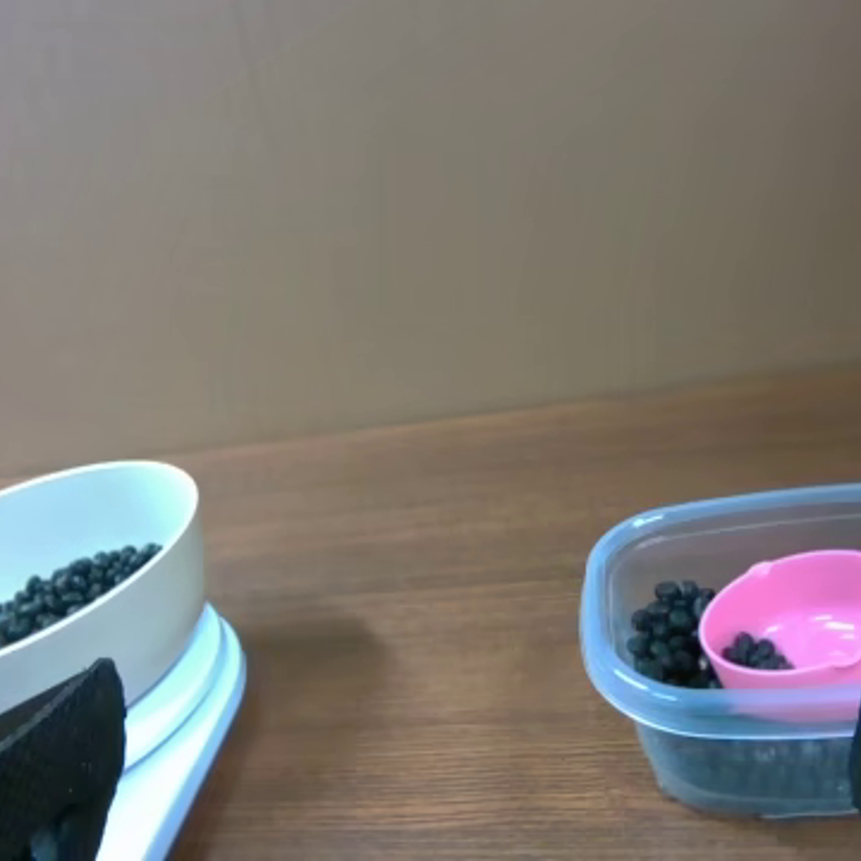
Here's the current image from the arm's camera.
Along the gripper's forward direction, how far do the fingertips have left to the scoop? Approx. 165mm
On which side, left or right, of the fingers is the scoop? Right
